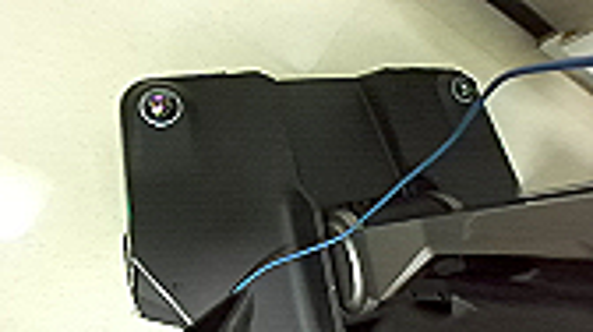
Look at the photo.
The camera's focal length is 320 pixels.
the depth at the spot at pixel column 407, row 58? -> 94.3 cm.
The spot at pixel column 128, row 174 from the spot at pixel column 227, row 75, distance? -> 19.6 cm.
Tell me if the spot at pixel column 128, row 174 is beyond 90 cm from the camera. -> No.
